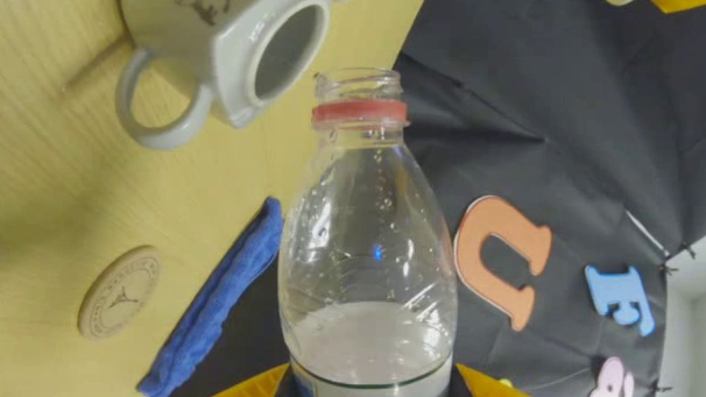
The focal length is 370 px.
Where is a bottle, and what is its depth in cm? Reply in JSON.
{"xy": [368, 297], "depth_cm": 9.7}
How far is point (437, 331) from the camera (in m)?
0.103
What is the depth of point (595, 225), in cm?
104.9
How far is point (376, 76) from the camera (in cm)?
10.5
